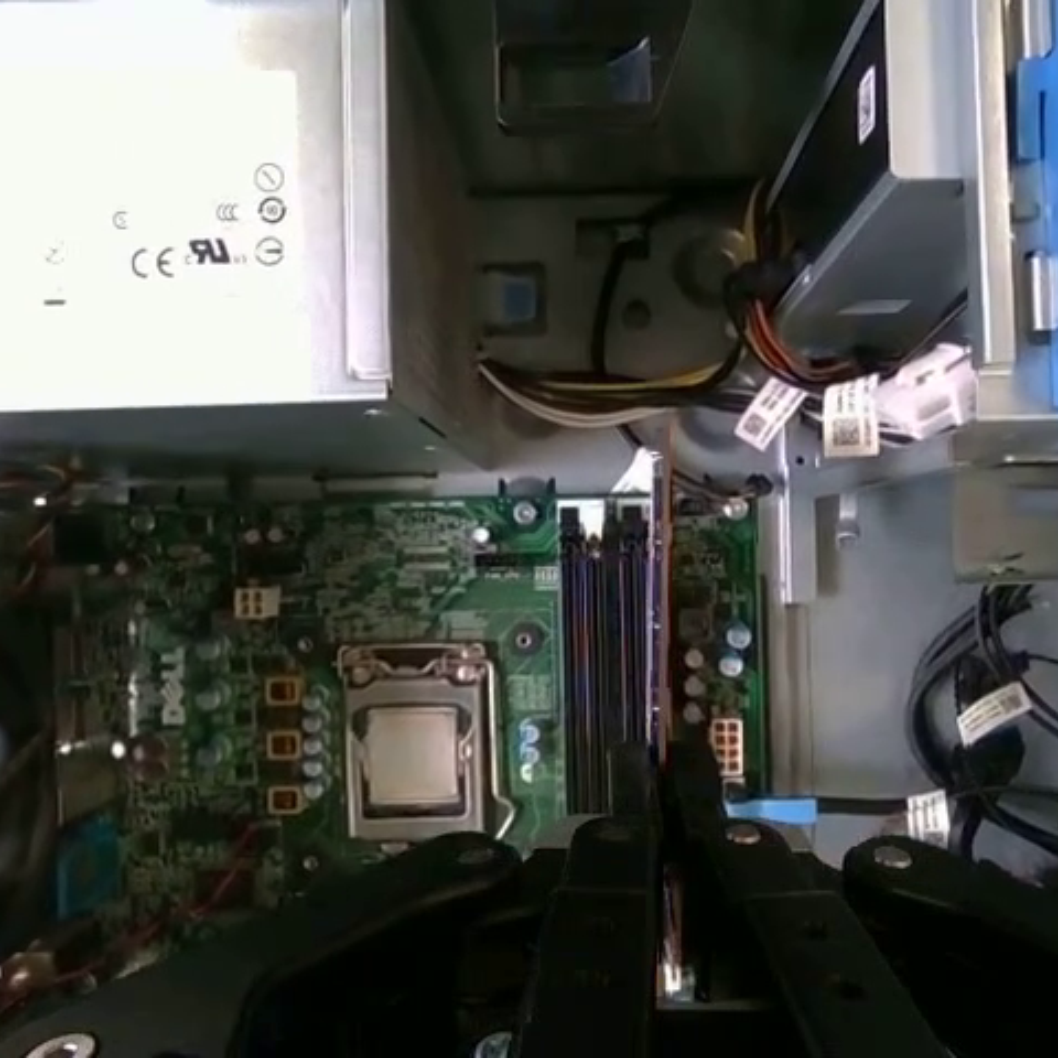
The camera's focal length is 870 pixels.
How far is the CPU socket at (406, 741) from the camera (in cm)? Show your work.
True size ≈ 4.9 cm
Edges: (348, 746), (493, 736)
Size in pixels = √((493 − 348)² + (746 − 736)²) = 145 px
Distance = focal length × true size ÷ size in pixels = 870 × 4.9 ÷ 145 = 29.4 cm
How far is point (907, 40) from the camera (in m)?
0.16
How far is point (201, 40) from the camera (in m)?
0.16
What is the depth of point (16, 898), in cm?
23.3
